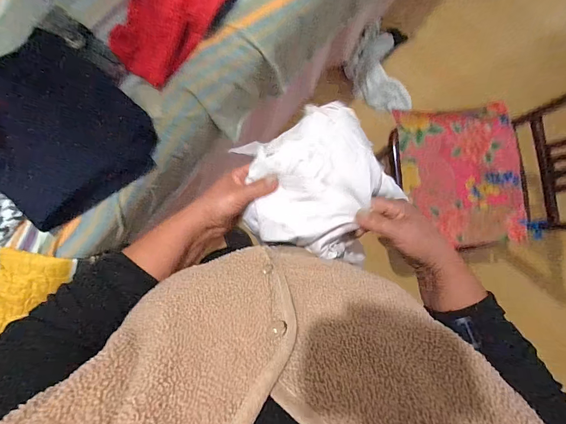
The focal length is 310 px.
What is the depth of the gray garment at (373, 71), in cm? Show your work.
Edge pixels: (369, 23), (391, 111)
Actual span ≈ 43.5 cm
Span in pixels = √((391 - 369)² + (111 - 23)²) = 91 px
Depth = focal length × actual span / span in pixels = 310 × 43.5 / 91 = 148.2 cm
